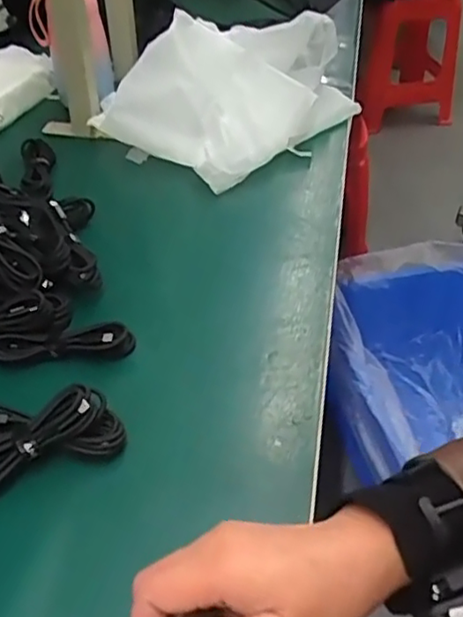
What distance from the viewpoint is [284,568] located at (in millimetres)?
284

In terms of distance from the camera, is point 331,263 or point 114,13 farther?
point 114,13

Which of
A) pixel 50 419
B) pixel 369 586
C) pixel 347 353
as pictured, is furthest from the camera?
pixel 347 353

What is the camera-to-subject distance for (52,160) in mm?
734

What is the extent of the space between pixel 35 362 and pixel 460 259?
1.111 m

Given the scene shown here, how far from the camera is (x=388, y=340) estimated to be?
1469mm

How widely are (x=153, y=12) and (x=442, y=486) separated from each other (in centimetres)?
78.6

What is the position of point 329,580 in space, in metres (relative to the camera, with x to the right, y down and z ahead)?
(0.045, 0.125, 0.284)

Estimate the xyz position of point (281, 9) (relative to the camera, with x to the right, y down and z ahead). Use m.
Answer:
(0.082, -0.486, 1.002)

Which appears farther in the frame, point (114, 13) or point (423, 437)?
point (423, 437)

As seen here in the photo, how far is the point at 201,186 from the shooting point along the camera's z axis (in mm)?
686

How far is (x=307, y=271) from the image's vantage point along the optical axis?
0.594 m

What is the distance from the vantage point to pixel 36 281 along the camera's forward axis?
539mm

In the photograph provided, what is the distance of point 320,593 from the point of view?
28.1 cm

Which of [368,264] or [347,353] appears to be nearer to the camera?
[347,353]

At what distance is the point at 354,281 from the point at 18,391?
992 millimetres

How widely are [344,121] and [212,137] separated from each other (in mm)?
186

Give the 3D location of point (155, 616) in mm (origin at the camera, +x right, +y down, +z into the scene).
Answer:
(-36, 145, 291)

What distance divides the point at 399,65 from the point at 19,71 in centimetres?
176.5

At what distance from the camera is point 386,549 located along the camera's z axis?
302mm

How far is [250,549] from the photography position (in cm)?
29.1

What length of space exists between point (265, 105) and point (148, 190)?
171 mm

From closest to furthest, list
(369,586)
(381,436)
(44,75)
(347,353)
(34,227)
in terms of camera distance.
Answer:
(369,586)
(34,227)
(44,75)
(381,436)
(347,353)
